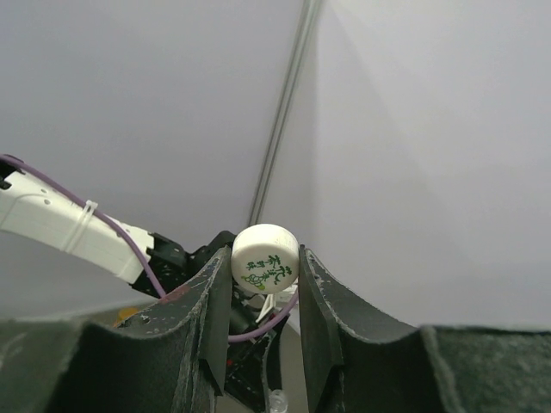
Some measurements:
Prompt: distance from the point at (409,277) to the point at (19,76)? In mm, please.
Response: 876 millimeters.

Prompt: I'd like the distance from the camera to the point at (409,277). In mm, please.
Response: 755 millimeters.

Prompt: distance from camera to the point at (303,222)? In mm, please.
Response: 982 millimeters.

